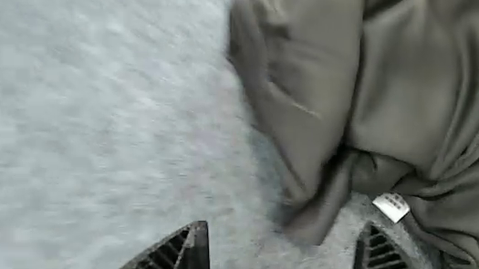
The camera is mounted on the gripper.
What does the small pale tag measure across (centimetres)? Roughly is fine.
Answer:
around 1 cm
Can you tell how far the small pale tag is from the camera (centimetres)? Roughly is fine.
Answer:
around 16 cm
